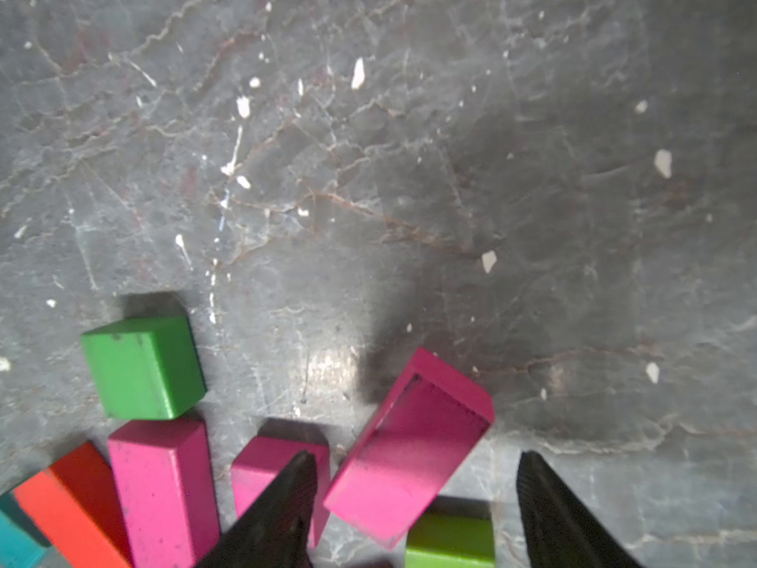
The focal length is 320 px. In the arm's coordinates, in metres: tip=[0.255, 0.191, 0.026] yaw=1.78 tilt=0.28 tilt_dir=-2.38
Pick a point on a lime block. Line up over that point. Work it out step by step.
Lime block: pixel (451, 538)
Where the gripper would land: (423, 465)
Offset right in the picture ≈ 0.009 m
Offset up in the picture ≈ -0.037 m
Picture right, in the arm's axes = (cos(yaw), sin(yaw)) = (cos(1.78), sin(1.78)) = (-0.208, 0.978)
Picture up, in the arm's axes = (-sin(yaw), cos(yaw)) = (-0.978, -0.208)
Move = offset right * picture right + offset up * picture up = 0.009 * (-0.208, 0.978) + (-0.037) * (-0.978, -0.208) = (0.034, 0.016) m
New position = tip + move = (0.255, 0.191) + (0.034, 0.016) = (0.289, 0.207) m
Length of the move = sqrt(0.034^2 + 0.016^2) = 0.038 m
Already lined up (within 0.02 m)? 0.038 >= 0.02, so no
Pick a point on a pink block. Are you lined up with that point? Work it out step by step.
Pink block: pixel (410, 442)
Where the gripper would land: (423, 465)
Offset right in the picture ≈ -0.003 m
Offset up in the picture ≈ 0.010 m
Picture right, in the arm's axes = (cos(yaw), sin(yaw)) = (cos(1.78), sin(1.78)) = (-0.208, 0.978)
Picture up, in the arm's axes = (-sin(yaw), cos(yaw)) = (-0.978, -0.208)
Move = offset right * picture right + offset up * picture up = -0.003 * (-0.208, 0.978) + 0.010 * (-0.978, -0.208) = (-0.009, -0.005) m
New position = tip + move = (0.255, 0.191) + (-0.009, -0.005) = (0.246, 0.186) m
Length of the move = sqrt((-0.009)^2 + (-0.005)^2) = 0.010 m
Lined up (within 0.02 m)? 0.010 < 0.02, so yes
